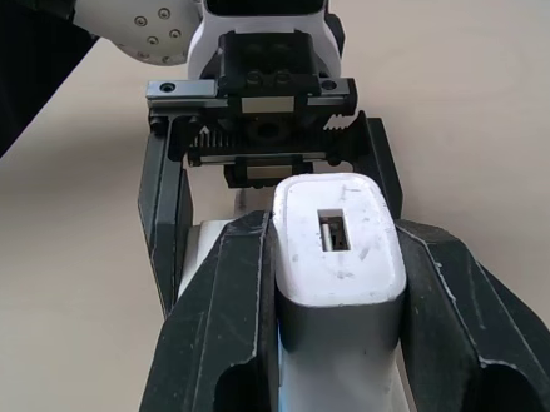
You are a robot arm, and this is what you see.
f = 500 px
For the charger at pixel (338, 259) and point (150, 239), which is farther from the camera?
point (150, 239)
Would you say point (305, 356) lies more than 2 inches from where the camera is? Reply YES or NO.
YES
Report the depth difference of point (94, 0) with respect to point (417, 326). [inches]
5.5 inches
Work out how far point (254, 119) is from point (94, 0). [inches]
3.9 inches
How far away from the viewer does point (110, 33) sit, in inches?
9.2 inches
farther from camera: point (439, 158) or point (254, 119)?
point (439, 158)
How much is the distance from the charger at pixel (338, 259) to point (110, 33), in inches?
7.7 inches
